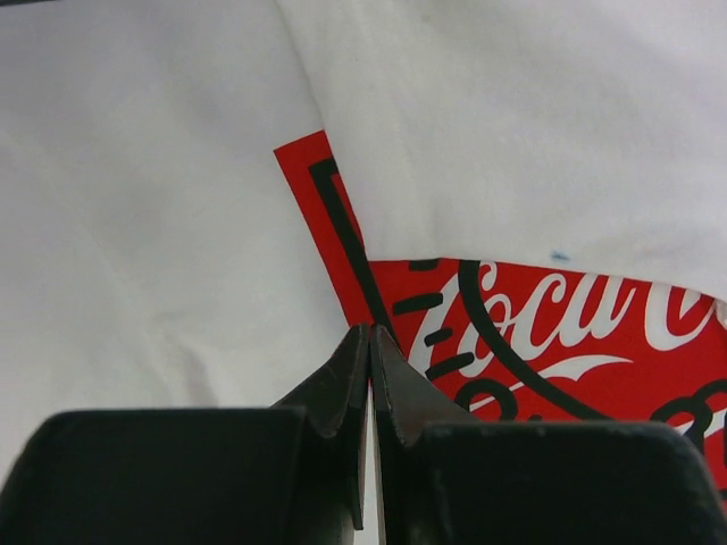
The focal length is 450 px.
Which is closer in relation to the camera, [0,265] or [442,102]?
[442,102]

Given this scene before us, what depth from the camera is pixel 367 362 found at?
0.351ft

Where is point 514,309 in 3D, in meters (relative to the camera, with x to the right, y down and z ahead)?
(0.059, 0.012, 0.186)

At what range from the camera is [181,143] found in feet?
0.549

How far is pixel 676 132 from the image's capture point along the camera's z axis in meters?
0.164

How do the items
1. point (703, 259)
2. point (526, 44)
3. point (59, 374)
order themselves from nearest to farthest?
point (526, 44) → point (703, 259) → point (59, 374)

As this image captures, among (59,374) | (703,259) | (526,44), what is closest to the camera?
(526,44)

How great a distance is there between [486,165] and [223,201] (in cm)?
10.2

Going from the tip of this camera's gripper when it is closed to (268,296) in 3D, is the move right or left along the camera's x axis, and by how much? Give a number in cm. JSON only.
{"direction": "left", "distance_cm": 4.2}

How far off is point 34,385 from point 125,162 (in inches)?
4.53

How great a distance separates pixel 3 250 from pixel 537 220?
21.7 centimetres

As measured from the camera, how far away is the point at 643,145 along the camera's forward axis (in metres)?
0.166

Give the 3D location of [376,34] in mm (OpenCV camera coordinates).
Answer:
(1, -86, 155)

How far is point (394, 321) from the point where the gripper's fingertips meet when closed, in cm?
4.1

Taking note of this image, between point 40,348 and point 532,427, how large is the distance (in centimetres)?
22.8

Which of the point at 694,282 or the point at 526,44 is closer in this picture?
the point at 526,44

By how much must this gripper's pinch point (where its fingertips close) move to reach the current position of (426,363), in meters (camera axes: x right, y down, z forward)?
(0.025, 0.019, 0.046)

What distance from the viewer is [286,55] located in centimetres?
15.7

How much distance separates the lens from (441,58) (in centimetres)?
15.7

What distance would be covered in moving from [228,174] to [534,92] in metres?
0.117

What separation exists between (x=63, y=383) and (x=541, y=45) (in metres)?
0.243

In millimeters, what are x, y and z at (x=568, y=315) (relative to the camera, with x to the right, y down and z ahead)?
(82, 15, 187)

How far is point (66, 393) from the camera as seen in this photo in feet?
0.665

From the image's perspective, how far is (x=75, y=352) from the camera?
0.642 ft

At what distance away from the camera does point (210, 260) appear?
0.182 meters

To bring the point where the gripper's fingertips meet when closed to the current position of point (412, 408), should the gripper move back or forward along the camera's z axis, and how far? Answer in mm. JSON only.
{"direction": "back", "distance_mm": 71}
